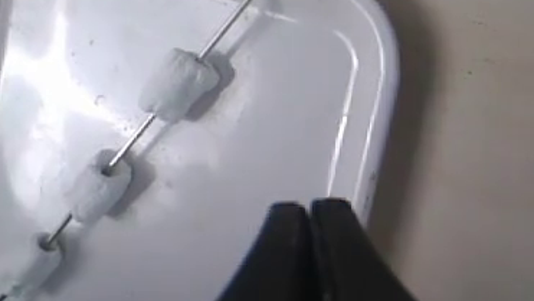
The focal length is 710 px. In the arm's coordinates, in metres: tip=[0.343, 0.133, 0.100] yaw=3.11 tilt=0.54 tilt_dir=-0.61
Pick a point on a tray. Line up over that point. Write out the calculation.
Tray: pixel (373, 43)
Going straight down, the gripper lands at: (468, 148)
Offset right in the picture ≈ -0.031 m
Offset up in the picture ≈ 0.033 m
Picture right, in the arm's axes = (cos(yaw), sin(yaw)) = (cos(3.11), sin(3.11)) = (-1.000, 0.032)
Picture up, in the arm's axes = (-sin(yaw), cos(yaw)) = (-0.032, -1.000)
Move = offset right × picture right + offset up × picture up = -0.031 × (-1.000, 0.032) + 0.033 × (-0.032, -1.000) = (0.030, -0.034) m
Goal = tip + move = (0.343, 0.133) + (0.030, -0.034) = (0.373, 0.099) m
Length of the move = √(0.030² + (-0.034)²) = 0.045 m
Lined up before the move (within 0.02 m)? 0.045 ≥ 0.02, so no
